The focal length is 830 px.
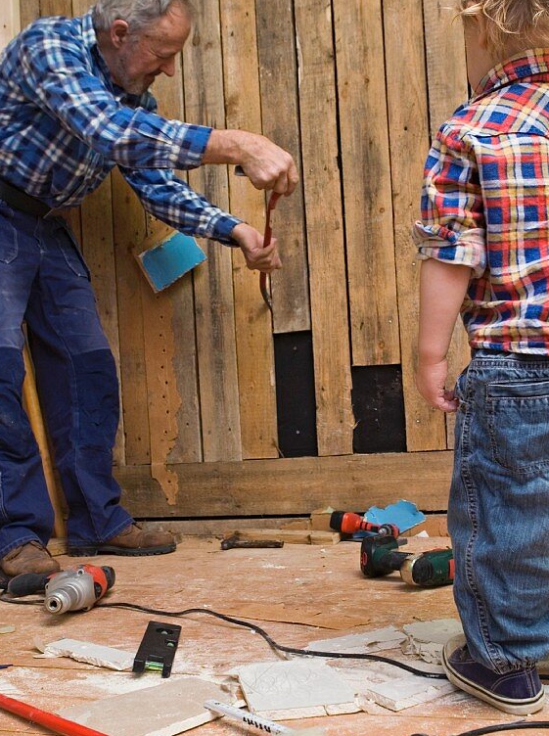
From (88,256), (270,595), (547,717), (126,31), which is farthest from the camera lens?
(88,256)

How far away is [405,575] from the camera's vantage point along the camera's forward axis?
82.4 inches

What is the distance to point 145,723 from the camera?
1275 millimetres

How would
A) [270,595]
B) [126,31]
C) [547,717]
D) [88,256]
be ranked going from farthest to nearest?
[88,256] > [126,31] > [270,595] > [547,717]

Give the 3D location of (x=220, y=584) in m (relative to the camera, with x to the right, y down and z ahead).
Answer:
(-0.14, 0.58, 2.26)

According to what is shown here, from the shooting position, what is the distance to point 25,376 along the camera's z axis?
296 cm

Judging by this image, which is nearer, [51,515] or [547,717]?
[547,717]

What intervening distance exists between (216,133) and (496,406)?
4.64ft

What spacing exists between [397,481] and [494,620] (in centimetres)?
160

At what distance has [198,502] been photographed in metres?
3.14

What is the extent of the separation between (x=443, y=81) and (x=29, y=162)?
1.42 m

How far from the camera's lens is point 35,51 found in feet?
8.35

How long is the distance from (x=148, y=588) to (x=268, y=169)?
120 cm

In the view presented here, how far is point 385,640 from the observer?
1654mm

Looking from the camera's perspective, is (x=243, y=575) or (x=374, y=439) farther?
(x=374, y=439)

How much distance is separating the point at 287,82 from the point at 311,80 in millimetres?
95

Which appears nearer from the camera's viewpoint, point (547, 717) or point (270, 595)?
point (547, 717)

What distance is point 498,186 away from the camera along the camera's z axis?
49.9 inches

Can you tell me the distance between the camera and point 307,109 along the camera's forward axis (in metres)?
3.02

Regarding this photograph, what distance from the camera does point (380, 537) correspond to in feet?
7.37

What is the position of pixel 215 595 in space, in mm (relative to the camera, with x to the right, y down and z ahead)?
(-148, 580, 2135)

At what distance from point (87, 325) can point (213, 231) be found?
22.1 inches

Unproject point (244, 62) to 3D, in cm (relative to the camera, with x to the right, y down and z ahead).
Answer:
(-11, -114, 311)
